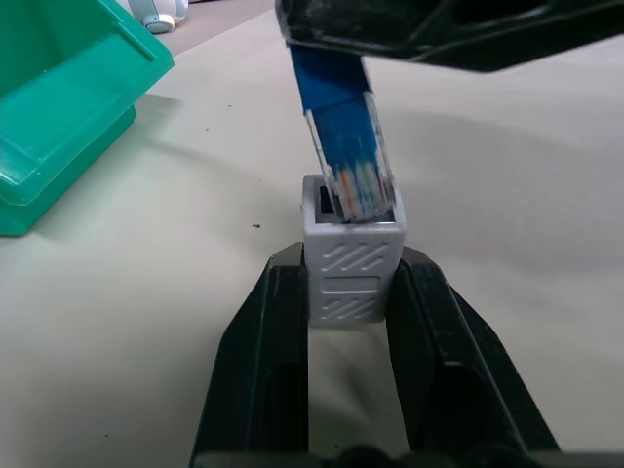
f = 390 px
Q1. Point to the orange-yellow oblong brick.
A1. No orange-yellow oblong brick in view

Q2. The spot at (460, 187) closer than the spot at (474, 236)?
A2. No

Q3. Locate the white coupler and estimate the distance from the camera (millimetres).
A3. (351, 273), 83 millimeters

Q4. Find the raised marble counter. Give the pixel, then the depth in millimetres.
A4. No raised marble counter visible

